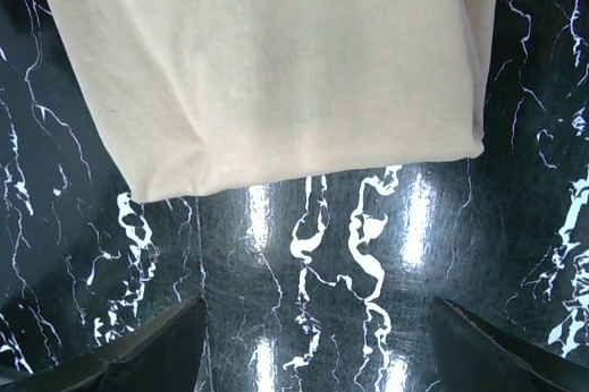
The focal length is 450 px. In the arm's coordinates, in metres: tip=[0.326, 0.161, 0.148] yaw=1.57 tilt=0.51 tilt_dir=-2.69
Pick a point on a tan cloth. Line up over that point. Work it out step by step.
Tan cloth: pixel (224, 81)
Spot straight below the gripper: (370, 191)
Offset right in the image ~ -0.072 m
Offset up in the image ~ 0.065 m
Image right, in the arm's axes = (cos(yaw), sin(yaw)) = (cos(1.57), sin(1.57)) = (0.001, 1.000)
Image up, in the arm's axes = (-sin(yaw), cos(yaw)) = (-1.000, 0.001)
Move = offset right * image right + offset up * image up = -0.072 * (0.001, 1.000) + 0.065 * (-1.000, 0.001) = (-0.065, -0.072) m
Target = tip + move = (0.326, 0.161) + (-0.065, -0.072) = (0.261, 0.089) m
Distance to move = sqrt((-0.065)**2 + (-0.072)**2) = 0.097 m
Already lined up (within 0.02 m)? 0.097 >= 0.02, so no
